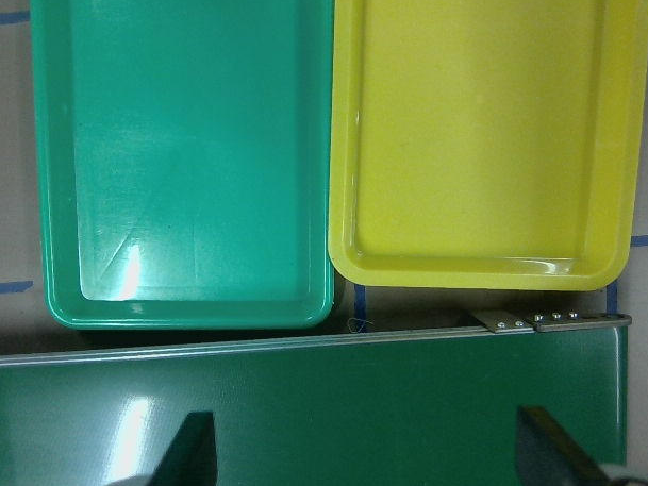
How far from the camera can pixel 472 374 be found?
15.67 inches

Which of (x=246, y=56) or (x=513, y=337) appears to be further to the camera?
(x=246, y=56)

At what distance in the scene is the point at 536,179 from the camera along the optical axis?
17.73 inches

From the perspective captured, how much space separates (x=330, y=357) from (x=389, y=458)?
3.89 inches

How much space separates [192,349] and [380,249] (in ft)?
0.61

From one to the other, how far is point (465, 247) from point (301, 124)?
0.19 metres

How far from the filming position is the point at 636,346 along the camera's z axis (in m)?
0.47

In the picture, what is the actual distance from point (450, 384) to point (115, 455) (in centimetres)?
27.5

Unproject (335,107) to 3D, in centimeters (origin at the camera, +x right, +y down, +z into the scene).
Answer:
(1.0, -11.3, 41.3)

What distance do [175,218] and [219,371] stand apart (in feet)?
0.48

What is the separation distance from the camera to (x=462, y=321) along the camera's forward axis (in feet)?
1.49

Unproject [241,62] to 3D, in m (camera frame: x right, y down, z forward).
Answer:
(-0.072, -0.158, 0.432)

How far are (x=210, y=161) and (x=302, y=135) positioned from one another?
0.09 m

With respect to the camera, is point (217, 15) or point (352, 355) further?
point (217, 15)

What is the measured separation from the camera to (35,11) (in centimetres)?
40.5

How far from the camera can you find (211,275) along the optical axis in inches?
17.90

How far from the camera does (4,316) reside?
1.495 feet

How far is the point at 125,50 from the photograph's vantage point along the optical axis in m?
0.43

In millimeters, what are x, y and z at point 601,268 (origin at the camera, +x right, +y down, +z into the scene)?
(245, 23, 435)

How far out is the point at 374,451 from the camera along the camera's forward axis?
40.3cm

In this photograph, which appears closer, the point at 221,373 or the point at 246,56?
the point at 221,373
